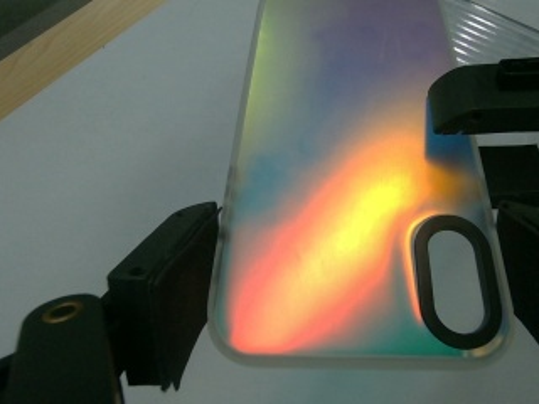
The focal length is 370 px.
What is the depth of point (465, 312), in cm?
23.4
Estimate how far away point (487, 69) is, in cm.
9.0
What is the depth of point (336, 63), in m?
0.12
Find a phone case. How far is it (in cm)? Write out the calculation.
Pixel: (349, 184)
Endpoints: (229, 181), (482, 181)
Size in pixels = 482 − 229 = 253 px
True size ≈ 6.4 cm
Distance = focal length × true size ÷ size in pixels = 370 × 6.4 ÷ 253 = 9.4 cm
